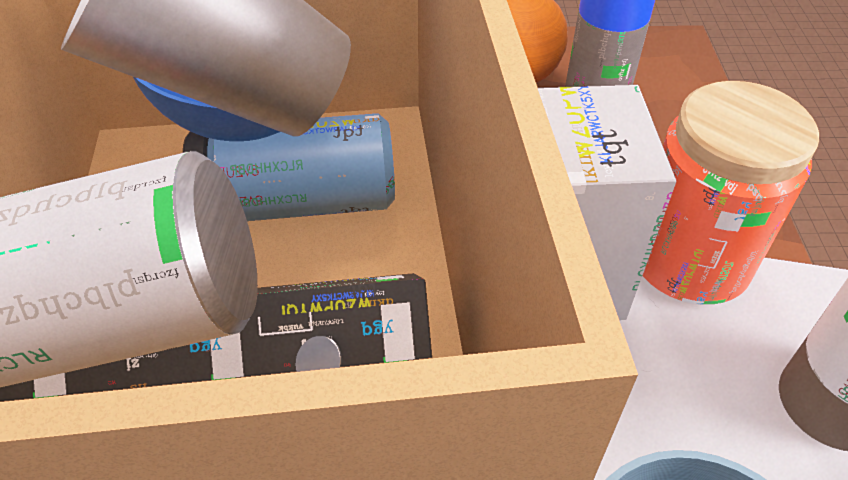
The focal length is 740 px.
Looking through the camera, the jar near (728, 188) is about 38 cm away.
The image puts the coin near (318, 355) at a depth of 33 cm.
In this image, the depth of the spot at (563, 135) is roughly 38 cm.
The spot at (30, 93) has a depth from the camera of 44 cm.
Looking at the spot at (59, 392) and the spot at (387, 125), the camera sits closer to the spot at (59, 392).
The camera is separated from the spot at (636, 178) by 36 cm.
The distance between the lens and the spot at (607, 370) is 17 cm.
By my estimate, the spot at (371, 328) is 34 cm from the camera.
